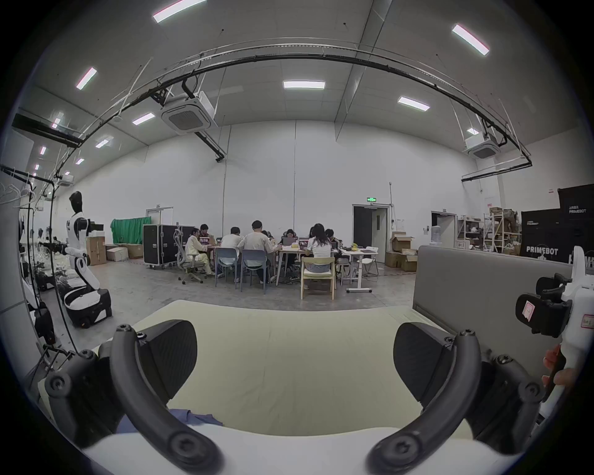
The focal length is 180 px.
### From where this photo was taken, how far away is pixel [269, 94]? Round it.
approximately 4.4m

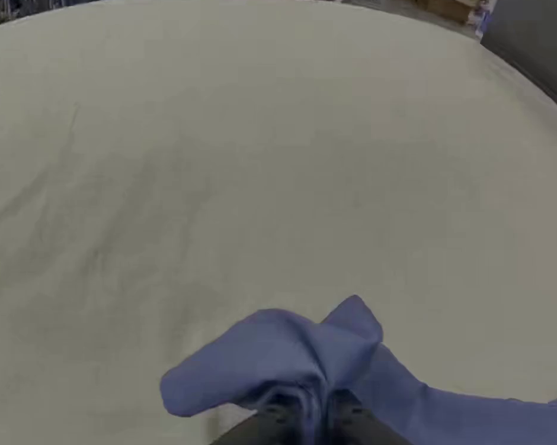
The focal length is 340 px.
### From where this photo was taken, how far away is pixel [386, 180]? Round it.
approximately 0.3m

